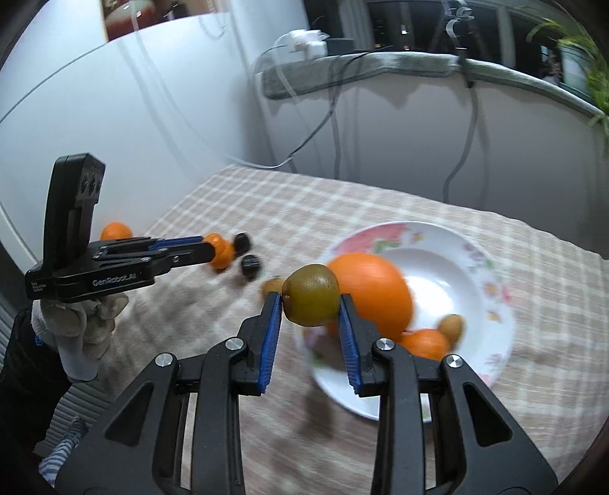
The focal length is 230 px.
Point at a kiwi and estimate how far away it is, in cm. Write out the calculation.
Position in the image: (311, 295)
Edge pixels: (305, 265), (316, 326)
Size in the image = √((316 − 305)² + (326 − 265)²) = 62 px
Physical size ≈ 3.1 cm
Depth = focal length × physical size / size in the image = 230 × 3.1 / 62 = 11.5 cm
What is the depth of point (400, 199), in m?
0.299
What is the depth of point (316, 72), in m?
0.386
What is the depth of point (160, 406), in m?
0.042
